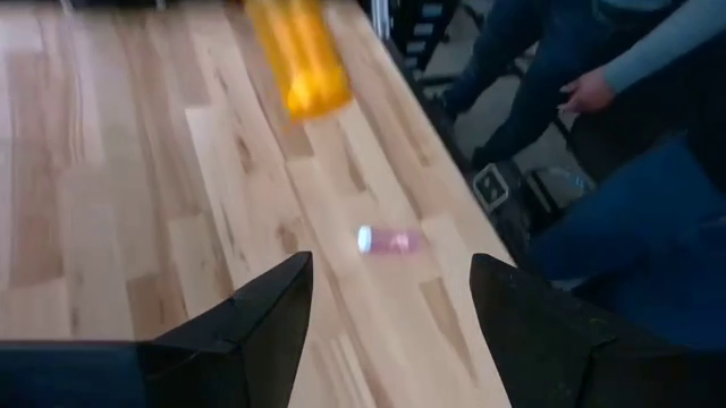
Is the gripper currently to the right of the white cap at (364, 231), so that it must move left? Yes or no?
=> yes
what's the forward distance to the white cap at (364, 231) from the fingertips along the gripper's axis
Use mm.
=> 271
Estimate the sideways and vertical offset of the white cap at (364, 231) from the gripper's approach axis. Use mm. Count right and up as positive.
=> (-12, -107)
